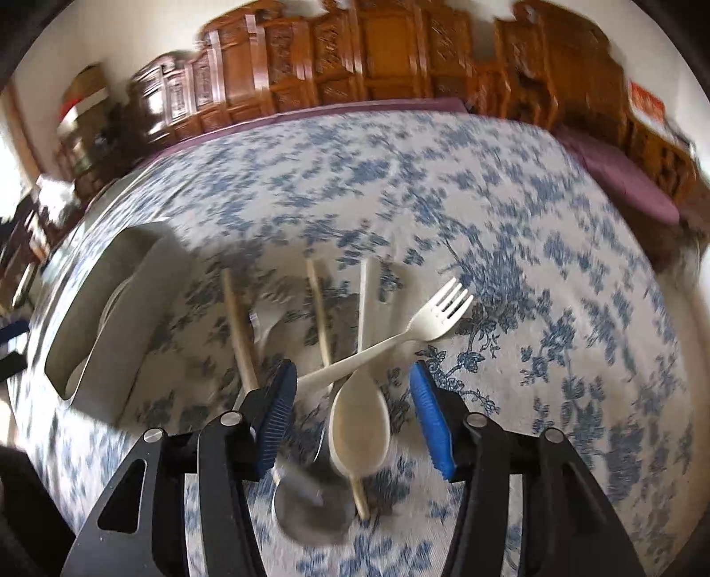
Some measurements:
Relative to the metal spoon at column 311, row 502, the blue-flowered cloth at column 510, row 213 is further back by 12.5cm.
The range from the camera to the white plastic fork at column 430, row 319 is 17.8cm.
The distance between the lens and the pale plastic spoon at column 360, row 422 is 13.6cm.
As the crow flies, the blue-flowered cloth at column 510, row 213 to the pale plastic spoon at column 360, row 422 is 24.4cm.
